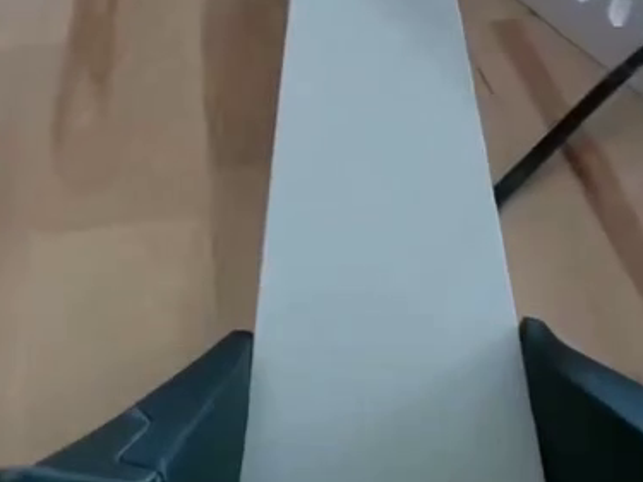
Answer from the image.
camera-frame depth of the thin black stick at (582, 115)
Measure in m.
0.180 meters
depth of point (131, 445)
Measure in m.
0.062 meters
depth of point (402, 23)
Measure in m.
0.148 meters
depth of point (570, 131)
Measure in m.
0.179 meters
